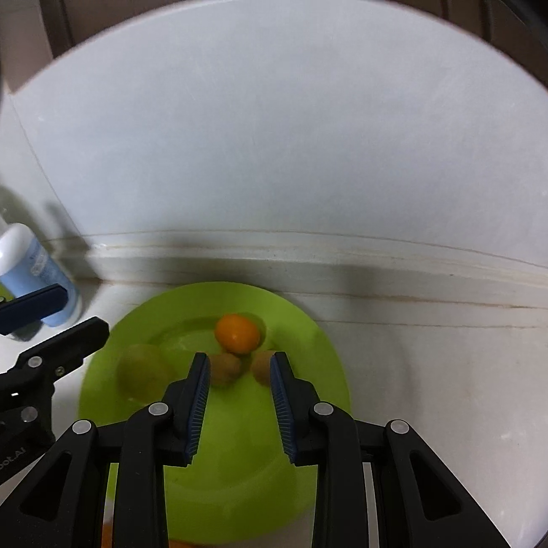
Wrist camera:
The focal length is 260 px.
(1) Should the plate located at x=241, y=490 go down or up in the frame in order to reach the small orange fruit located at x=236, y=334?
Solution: Up.
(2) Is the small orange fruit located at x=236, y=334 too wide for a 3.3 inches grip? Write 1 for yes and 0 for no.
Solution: 0
